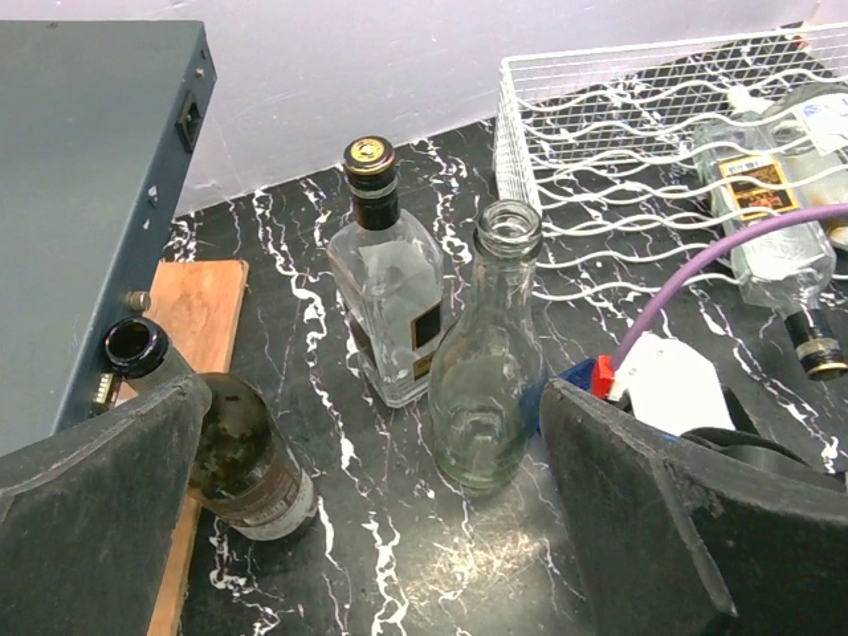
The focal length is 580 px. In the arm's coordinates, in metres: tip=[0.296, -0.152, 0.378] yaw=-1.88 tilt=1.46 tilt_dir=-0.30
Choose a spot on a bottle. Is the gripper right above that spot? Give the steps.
Bottle: pixel (386, 257)
Where the gripper would land: (414, 596)
Gap right in the picture ≈ -0.006 m
Gap up in the picture ≈ 0.174 m
Picture right, in the arm's axes = (cos(yaw), sin(yaw)) = (cos(-1.88), sin(-1.88)) = (-0.304, -0.953)
Picture up, in the arm's axes = (-sin(yaw), cos(yaw)) = (0.953, -0.304)
Move = gap right × picture right + gap up × picture up = -0.006 × (-0.304, -0.953) + 0.174 × (0.953, -0.304) = (0.168, -0.047) m
Goal = tip + move = (0.296, -0.152) + (0.168, -0.047) = (0.464, -0.199) m
Distance to move = √(0.168² + (-0.047)²) = 0.174 m
Lined up (within 0.02 m)? 0.174 ≥ 0.02, so no
